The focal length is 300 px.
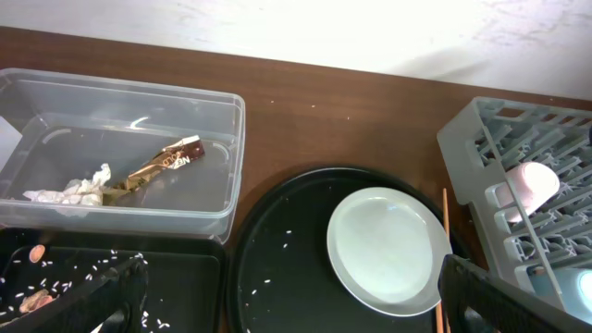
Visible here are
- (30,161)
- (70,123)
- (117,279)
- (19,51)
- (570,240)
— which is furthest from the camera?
(19,51)

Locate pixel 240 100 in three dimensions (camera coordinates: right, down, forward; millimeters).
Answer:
(-78, -92, 415)

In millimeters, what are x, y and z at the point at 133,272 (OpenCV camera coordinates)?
(-48, 31, 87)

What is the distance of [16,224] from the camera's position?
13.43 inches

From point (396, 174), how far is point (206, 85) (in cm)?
38.6

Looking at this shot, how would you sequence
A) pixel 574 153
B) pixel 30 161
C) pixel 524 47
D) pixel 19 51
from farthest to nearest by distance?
pixel 524 47 → pixel 574 153 → pixel 19 51 → pixel 30 161

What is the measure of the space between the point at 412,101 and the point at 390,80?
0.070m

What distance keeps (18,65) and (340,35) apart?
58.1 cm

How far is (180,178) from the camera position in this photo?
0.450 m

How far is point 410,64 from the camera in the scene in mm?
653

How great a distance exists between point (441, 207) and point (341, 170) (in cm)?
18.7

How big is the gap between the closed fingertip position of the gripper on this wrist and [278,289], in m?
0.325

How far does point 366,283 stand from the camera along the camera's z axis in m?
0.414

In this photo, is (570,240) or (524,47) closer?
(570,240)

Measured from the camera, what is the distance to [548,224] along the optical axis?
0.508 meters

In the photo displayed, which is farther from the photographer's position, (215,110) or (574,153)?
(574,153)

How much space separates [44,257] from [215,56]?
0.439 metres

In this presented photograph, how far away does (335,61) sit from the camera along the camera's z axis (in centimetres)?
64.3

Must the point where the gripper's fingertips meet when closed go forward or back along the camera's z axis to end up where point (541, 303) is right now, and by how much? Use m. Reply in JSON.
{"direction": "back", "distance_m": 0.032}

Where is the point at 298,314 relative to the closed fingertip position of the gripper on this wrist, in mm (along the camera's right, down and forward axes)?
(3, 154, 286)

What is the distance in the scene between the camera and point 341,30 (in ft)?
1.905

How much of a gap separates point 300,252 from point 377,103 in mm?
358

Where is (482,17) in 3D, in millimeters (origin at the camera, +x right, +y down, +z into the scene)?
(353, -286, 565)

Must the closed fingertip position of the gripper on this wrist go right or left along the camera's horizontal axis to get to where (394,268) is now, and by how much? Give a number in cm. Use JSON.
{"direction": "right", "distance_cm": 14.2}

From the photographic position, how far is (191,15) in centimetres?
54.8

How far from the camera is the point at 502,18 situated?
1.864 ft

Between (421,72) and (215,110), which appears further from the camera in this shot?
(421,72)
